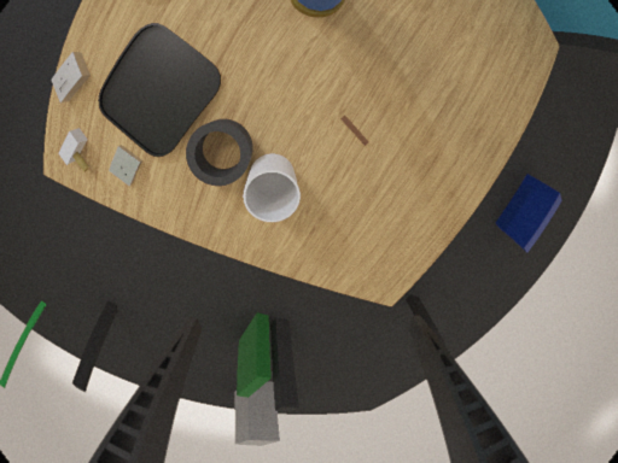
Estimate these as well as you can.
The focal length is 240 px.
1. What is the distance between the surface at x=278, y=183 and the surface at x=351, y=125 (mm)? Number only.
170
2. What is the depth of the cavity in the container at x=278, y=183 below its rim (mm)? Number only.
96
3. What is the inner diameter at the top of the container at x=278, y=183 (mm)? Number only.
76
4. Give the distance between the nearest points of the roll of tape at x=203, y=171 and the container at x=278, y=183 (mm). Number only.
8
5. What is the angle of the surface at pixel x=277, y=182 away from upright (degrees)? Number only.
90
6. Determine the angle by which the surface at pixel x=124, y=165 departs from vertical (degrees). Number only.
90
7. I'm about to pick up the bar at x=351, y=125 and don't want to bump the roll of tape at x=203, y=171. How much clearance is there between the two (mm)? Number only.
158
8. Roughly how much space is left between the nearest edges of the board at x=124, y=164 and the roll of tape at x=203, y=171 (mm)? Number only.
114
